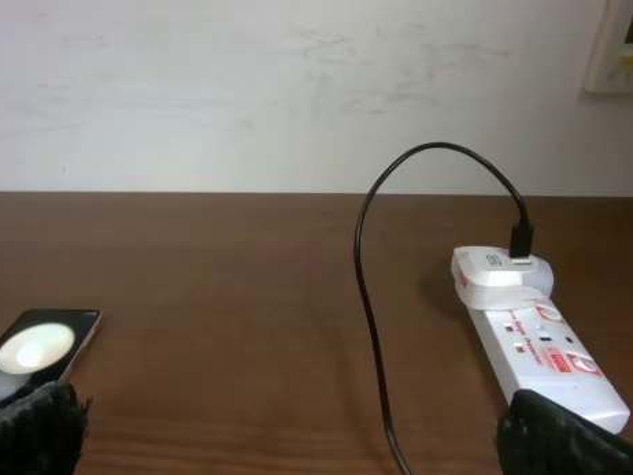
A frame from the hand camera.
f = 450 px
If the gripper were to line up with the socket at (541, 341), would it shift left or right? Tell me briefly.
Hmm, right.
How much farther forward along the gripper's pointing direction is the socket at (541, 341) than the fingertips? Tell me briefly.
The socket at (541, 341): 7.6 inches.
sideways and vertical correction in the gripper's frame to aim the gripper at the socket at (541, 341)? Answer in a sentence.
Go 7.0 inches right and 4.9 inches down.
